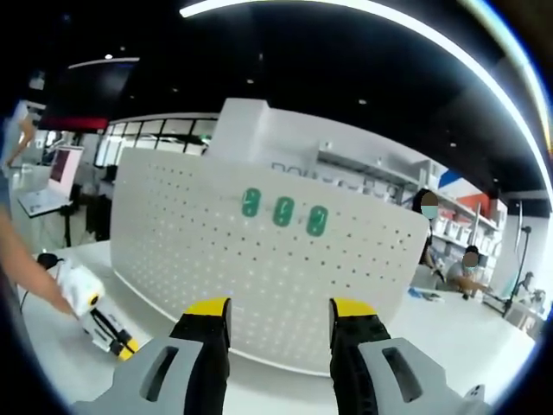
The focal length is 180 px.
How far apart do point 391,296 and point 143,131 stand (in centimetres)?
574.7

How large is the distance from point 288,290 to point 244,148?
2.60 m

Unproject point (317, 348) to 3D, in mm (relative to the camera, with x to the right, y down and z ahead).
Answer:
(72, 256, 271)

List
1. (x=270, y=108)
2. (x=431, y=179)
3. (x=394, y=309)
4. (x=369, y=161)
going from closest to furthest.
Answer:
(x=394, y=309) → (x=431, y=179) → (x=369, y=161) → (x=270, y=108)

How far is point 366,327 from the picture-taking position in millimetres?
63

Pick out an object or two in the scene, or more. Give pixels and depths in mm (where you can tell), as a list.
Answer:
- pegboard (260, 277): 282 mm
- tabletop (467, 337)

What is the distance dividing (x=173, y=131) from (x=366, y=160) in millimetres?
4117

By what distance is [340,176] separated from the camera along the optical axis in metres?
2.56

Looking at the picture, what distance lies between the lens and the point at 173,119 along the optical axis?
3485 millimetres

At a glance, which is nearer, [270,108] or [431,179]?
[431,179]

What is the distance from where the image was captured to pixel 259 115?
254.3 cm

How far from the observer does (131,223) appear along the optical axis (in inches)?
13.20

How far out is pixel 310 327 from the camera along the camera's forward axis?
0.27 m

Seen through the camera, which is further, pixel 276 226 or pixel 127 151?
pixel 127 151

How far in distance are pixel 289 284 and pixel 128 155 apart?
48.6cm

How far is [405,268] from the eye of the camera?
242 millimetres

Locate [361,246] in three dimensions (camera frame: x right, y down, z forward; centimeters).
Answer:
(12.4, 5.0, 25.4)

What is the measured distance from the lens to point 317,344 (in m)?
0.27
